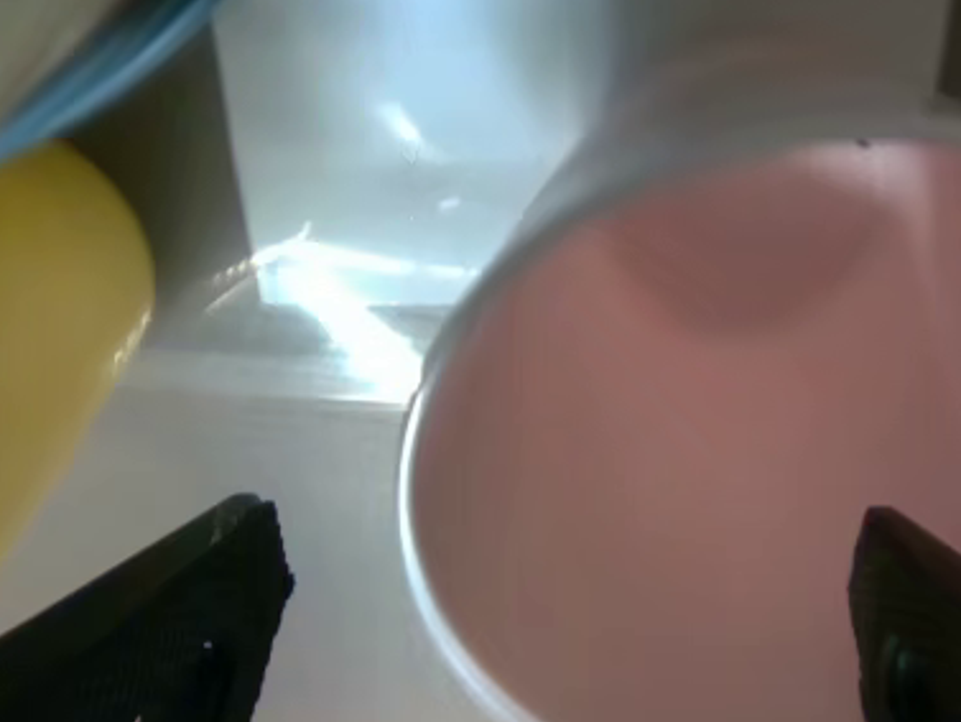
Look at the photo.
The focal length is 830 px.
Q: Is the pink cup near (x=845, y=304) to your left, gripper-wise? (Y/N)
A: N.
